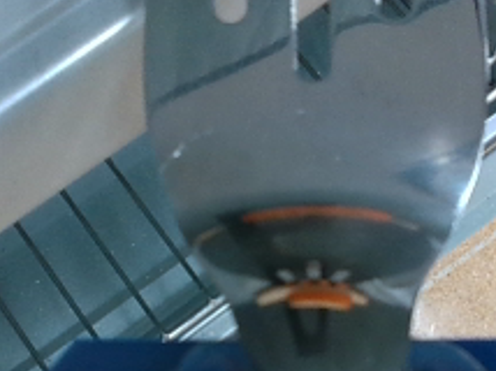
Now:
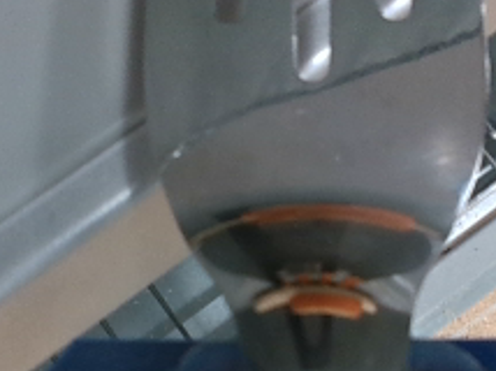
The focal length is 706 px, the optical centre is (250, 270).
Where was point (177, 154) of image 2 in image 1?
moved
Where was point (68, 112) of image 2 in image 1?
out of view
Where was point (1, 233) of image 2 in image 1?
out of view
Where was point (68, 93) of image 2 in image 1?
out of view
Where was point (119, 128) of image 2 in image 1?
out of view
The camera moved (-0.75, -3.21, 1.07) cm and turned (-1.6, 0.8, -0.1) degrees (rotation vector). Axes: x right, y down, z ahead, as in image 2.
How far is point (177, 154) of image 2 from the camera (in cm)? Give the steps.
In image 1: it moved, so can't triangulate
Depth by eye ~ 10.2 cm
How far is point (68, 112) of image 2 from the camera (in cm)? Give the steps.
In image 1: out of view, so can't triangulate
Depth by eye ~ 10.6 cm
